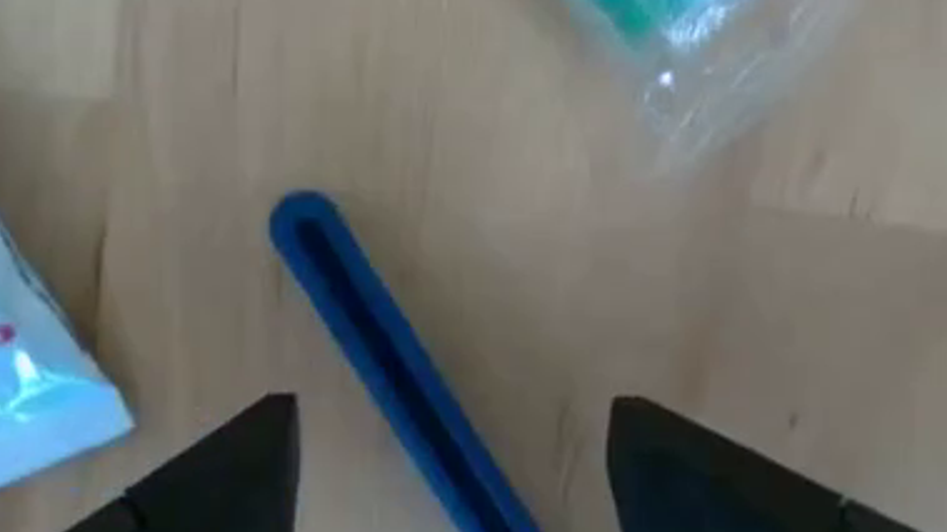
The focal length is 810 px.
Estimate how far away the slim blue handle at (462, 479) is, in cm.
12.1
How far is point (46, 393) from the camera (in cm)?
11.8
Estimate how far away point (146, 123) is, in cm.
11.7
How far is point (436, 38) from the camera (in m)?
0.115
